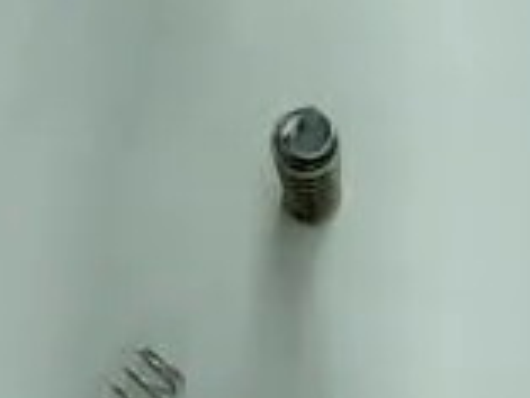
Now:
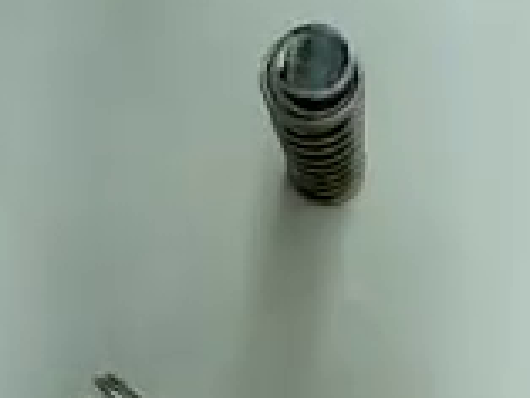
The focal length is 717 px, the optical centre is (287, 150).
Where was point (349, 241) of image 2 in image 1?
[333, 256]
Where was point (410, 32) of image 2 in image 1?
[383, 89]
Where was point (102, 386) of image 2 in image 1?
[139, 355]
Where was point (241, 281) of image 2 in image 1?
[247, 284]
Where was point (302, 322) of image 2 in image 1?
[294, 316]
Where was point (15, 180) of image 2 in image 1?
[67, 201]
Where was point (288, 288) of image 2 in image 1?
[284, 290]
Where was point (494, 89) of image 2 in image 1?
[449, 137]
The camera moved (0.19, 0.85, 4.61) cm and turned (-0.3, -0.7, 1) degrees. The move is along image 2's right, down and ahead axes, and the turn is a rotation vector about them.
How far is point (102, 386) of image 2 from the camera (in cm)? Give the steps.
In image 1: (139, 355)
Lens distortion: too large to triangulate
Depth by eye ≈ 15.0 cm
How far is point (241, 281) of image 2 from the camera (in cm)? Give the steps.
In image 1: (247, 284)
Lens distortion: small
Without the rotation = (247, 284) rotated by (0.3, 0.7, -1) degrees = (258, 281)
Disparity in x = 258 - 241 = 17 px
Pixels from centre = 258 - 287 = -29 px
Depth = (focal length × move right - pixels from centre × move ahead) / disparity = (717 × 0.19 - (-29) × 4.61) / 17 = (136.23 - (-133.69)) / 17 = 269.92 / 17 = 15.9 cm
